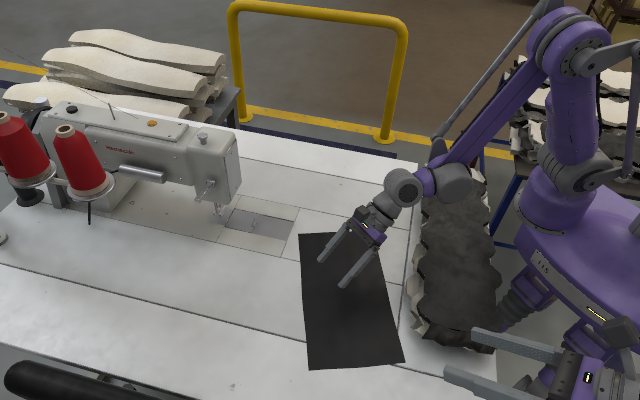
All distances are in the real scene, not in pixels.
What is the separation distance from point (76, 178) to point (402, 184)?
1.970 feet

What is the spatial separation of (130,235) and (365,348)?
2.124 ft

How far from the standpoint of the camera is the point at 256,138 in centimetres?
136.5

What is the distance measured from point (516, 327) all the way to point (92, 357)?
1.582 metres

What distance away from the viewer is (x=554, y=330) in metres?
1.737

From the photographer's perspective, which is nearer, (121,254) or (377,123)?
(121,254)

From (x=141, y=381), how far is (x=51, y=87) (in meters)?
1.280

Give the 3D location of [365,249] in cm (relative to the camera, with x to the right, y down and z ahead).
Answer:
(11.6, 12.6, 105.8)

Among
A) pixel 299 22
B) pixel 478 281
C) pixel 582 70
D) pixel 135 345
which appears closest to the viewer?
pixel 582 70

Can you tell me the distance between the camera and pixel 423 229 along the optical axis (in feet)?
3.395

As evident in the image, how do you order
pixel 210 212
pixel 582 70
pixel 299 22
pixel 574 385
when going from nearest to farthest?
1. pixel 574 385
2. pixel 582 70
3. pixel 210 212
4. pixel 299 22

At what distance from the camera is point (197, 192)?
39.90 inches

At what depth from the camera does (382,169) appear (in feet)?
4.205

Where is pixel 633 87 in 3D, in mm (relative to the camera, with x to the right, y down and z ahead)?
(518, -186, 686)

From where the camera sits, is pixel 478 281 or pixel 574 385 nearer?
pixel 574 385

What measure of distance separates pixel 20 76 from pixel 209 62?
2.135 meters

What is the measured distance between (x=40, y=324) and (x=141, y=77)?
3.354 ft

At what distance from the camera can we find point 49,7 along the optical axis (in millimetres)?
3827

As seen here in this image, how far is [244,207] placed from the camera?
1144 millimetres

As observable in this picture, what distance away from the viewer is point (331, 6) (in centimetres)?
412.9

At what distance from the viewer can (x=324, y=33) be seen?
12.080 ft

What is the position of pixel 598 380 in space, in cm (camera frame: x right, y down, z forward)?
(28.5, 18.5, 42.5)

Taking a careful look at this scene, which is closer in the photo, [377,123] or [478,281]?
[478,281]
